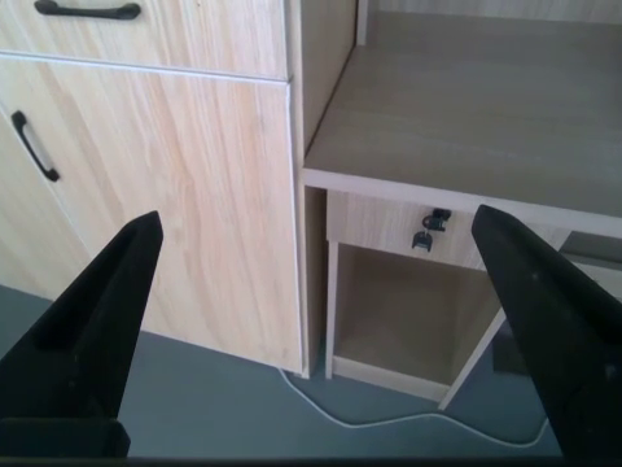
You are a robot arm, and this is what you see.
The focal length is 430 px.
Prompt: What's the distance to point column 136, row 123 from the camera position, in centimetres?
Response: About 49.3 centimetres

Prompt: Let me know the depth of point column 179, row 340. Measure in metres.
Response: About 0.995 metres

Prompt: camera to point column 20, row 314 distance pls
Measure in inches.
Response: About 38.6 inches

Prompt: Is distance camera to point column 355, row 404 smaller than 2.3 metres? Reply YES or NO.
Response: YES

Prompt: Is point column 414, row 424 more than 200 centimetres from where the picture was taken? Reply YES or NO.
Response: NO

